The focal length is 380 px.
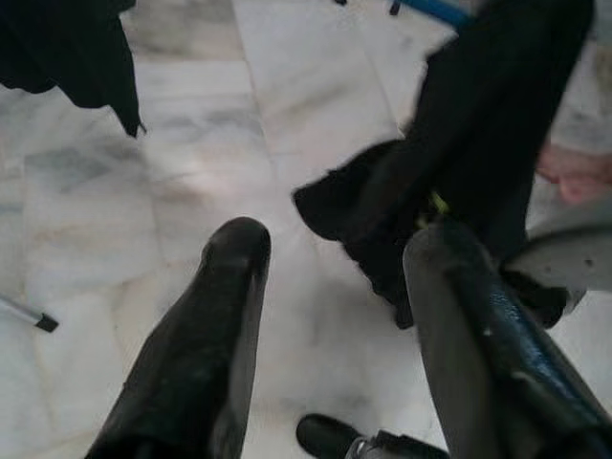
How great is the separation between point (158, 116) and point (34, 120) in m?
0.297

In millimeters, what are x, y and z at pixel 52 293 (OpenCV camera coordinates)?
(-514, 122, 767)

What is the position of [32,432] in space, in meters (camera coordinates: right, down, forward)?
(-0.486, 0.354, 0.674)

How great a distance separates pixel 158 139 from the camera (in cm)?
91.0

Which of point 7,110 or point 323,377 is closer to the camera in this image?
point 323,377

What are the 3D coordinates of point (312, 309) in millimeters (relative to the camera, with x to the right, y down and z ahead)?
(11, 153, 767)

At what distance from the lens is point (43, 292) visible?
76.6 centimetres

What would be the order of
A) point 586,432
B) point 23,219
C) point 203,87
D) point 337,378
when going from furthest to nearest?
1. point 203,87
2. point 23,219
3. point 337,378
4. point 586,432

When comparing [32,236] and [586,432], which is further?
[32,236]

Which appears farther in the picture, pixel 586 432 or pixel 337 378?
pixel 337 378

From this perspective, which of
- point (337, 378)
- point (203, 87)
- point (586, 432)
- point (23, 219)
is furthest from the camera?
point (203, 87)

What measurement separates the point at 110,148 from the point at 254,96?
36.8 centimetres

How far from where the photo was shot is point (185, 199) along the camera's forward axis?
858mm

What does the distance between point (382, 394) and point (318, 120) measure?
629mm

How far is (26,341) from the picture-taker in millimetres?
728

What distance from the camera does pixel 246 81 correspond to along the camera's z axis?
97.5cm

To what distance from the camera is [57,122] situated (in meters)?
0.917

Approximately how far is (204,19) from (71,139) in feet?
1.564

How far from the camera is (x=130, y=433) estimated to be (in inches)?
2.75

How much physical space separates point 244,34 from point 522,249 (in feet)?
3.028

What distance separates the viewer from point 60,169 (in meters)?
0.874

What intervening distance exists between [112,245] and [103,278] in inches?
2.90

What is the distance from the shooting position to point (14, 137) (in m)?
0.902
